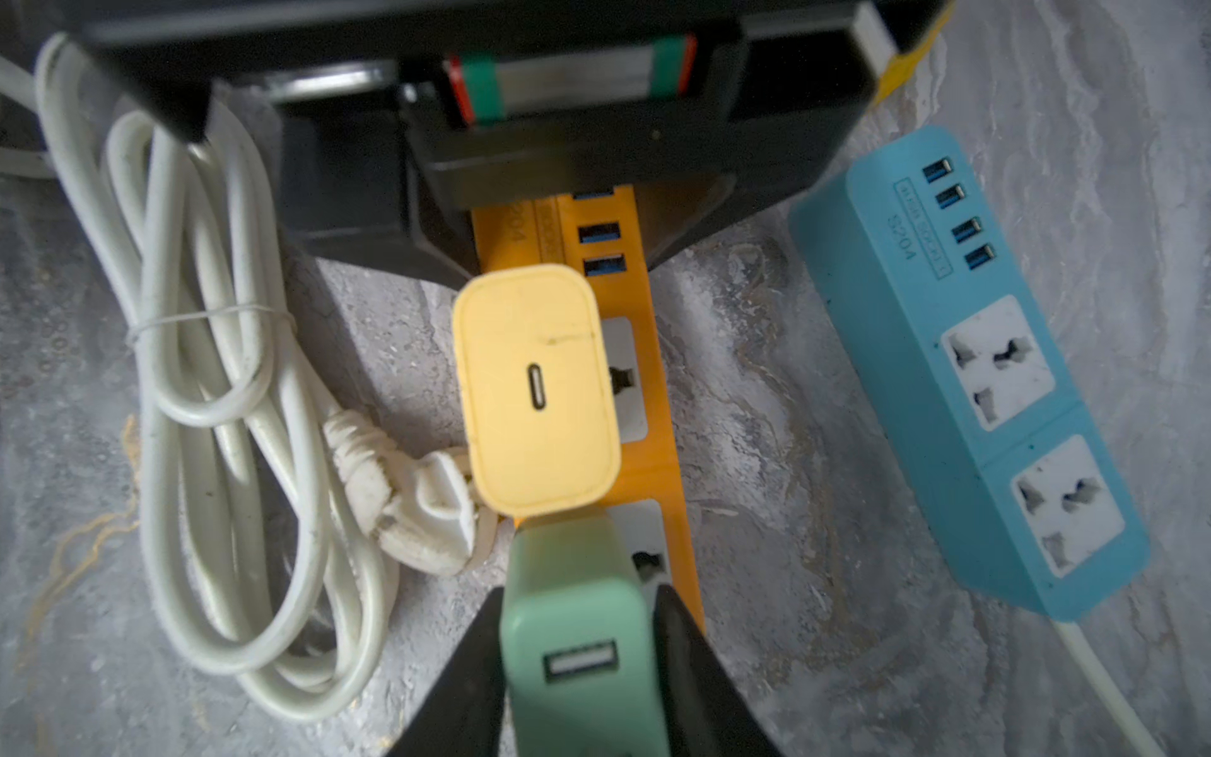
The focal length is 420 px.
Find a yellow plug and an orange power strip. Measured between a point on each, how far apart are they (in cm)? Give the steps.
Yellow plug: at (544, 448), depth ~ 7.7 cm
Orange power strip: at (523, 232), depth ~ 12.1 cm
Offset in the image plane ~ 5.1 cm
Depth offset = 12.1 - 7.7 = 4.4 cm
Distance = sqrt(offset in the image plane**2 + depth offset**2) = sqrt(5.1**2 + 4.4**2) = 6.7 cm
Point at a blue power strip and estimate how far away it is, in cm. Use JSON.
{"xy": [1023, 498], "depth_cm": 14.2}
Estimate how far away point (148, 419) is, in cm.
11.3
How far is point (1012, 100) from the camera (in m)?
0.197
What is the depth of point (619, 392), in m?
0.121
